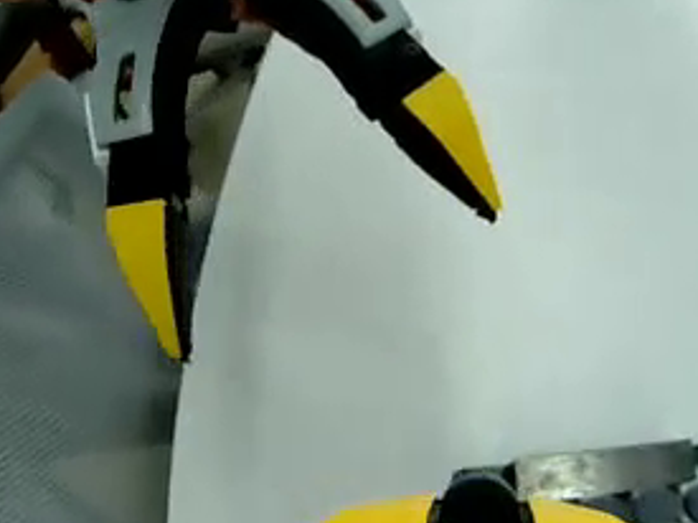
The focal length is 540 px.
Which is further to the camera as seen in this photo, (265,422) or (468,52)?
(468,52)

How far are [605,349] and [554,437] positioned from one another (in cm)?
5.8

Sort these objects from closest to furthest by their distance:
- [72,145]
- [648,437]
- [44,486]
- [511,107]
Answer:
1. [648,437]
2. [44,486]
3. [72,145]
4. [511,107]

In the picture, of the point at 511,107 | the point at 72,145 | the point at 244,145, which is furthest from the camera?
the point at 244,145

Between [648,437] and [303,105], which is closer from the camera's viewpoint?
[648,437]

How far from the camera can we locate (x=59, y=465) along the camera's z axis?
0.28 metres

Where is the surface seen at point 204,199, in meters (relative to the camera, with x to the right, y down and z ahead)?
(-0.108, -0.044, 0.387)

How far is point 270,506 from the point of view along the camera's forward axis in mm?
265

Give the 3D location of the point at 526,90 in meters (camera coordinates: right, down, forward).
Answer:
(0.132, -0.131, 0.379)

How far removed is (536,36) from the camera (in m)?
0.41

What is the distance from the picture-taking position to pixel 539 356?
274 mm

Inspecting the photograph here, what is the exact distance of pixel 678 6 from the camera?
0.41 m

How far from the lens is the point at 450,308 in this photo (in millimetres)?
301

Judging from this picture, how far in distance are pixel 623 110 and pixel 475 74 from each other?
0.12m

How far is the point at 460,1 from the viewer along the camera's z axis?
458mm

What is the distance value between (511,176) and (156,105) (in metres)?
0.24

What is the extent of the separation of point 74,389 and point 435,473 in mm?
223

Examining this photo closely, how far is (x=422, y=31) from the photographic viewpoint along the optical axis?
442 mm

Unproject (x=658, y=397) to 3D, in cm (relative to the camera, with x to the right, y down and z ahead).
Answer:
(16.0, 7.5, 24.5)

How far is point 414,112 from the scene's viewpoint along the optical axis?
0.17 metres

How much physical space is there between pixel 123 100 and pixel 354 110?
258 millimetres

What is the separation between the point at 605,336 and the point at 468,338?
77mm

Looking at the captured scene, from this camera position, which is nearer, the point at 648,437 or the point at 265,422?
the point at 648,437
